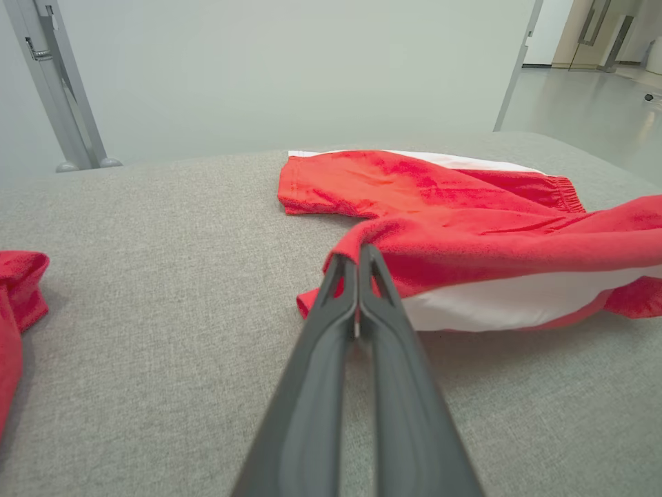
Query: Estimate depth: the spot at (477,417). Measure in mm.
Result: ~178mm.
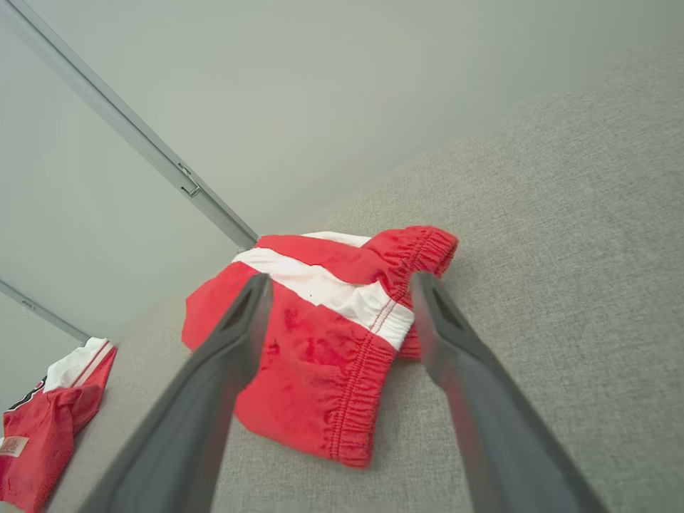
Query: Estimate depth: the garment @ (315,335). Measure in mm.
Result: ~199mm.
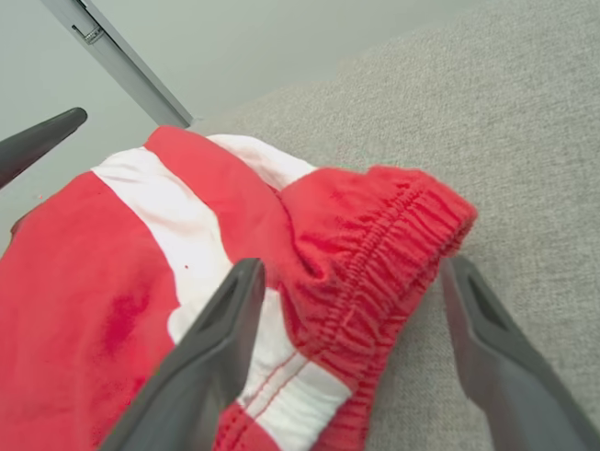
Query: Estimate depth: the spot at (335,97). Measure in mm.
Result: ~259mm.
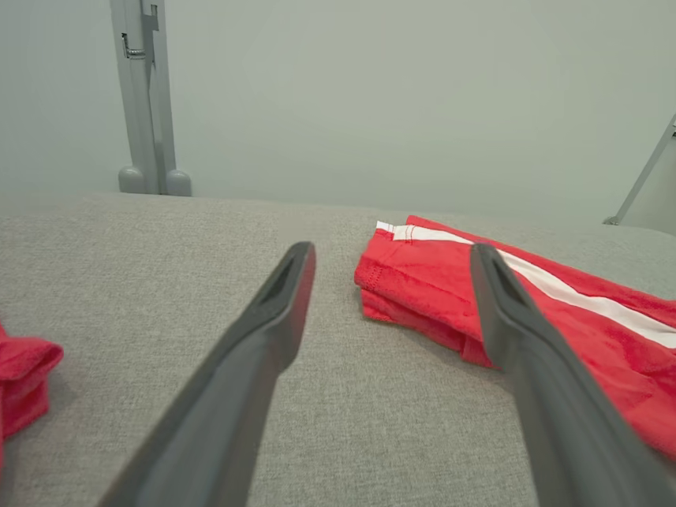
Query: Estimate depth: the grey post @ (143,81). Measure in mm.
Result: ~556mm.
